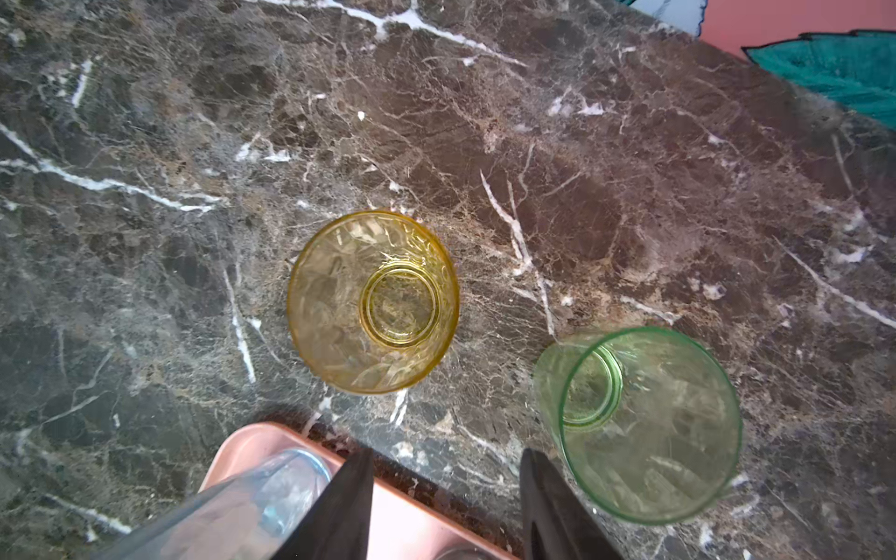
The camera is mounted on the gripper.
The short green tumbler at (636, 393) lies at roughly 23.3 centimeters from the camera.
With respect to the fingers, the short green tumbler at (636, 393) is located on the right.
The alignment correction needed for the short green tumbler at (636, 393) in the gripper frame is 14.5 centimeters to the right and 8.1 centimeters down.
